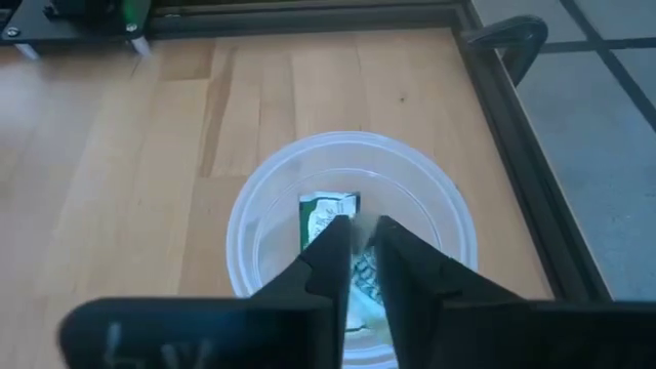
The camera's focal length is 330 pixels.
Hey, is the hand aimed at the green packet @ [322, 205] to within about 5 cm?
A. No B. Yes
B.
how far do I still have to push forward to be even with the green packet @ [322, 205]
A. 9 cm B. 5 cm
A.
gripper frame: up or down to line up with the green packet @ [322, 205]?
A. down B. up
A.
